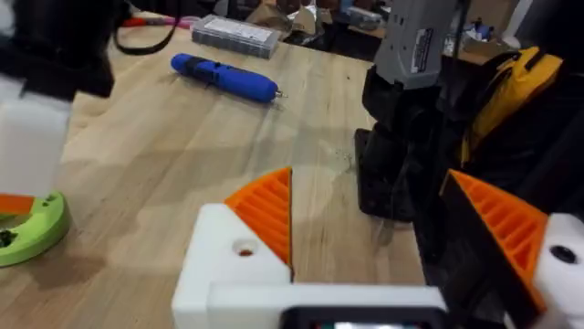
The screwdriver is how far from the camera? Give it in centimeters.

58.0 centimeters

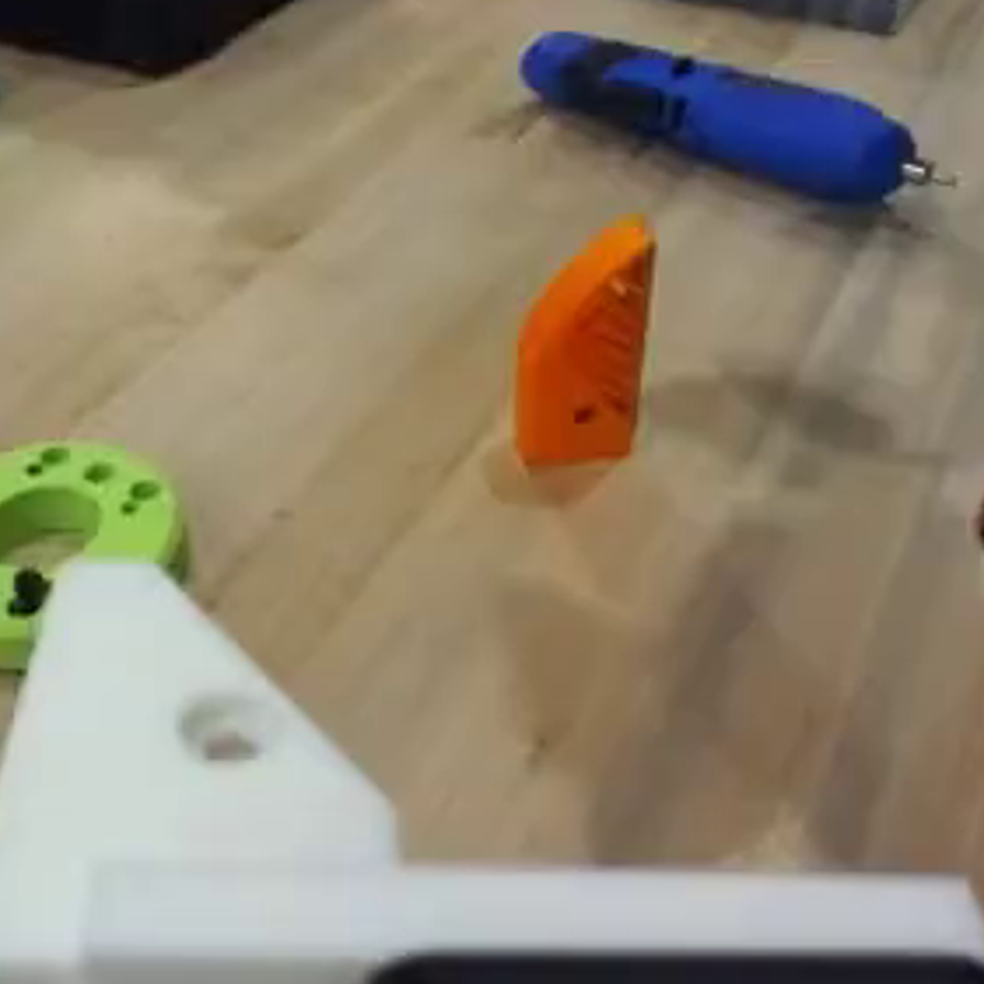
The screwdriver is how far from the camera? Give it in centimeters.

57.9 centimeters

